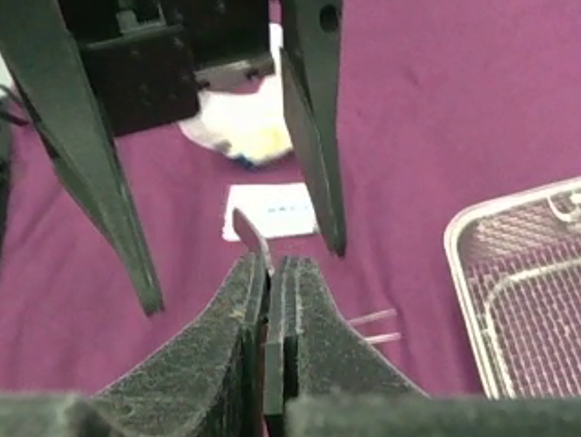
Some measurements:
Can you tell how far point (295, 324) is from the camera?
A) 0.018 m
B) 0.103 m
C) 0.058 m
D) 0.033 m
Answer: B
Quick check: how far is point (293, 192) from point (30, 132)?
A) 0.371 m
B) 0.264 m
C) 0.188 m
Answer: B
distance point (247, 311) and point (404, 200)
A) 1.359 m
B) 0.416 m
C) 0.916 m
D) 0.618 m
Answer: B
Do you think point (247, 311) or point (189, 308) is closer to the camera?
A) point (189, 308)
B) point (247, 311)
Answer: B
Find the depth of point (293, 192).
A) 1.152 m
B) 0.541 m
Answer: B
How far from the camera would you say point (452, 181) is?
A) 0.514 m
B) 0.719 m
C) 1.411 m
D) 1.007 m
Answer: A
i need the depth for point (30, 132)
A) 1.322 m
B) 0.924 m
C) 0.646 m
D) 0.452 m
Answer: C
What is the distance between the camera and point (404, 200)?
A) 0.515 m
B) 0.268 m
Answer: A
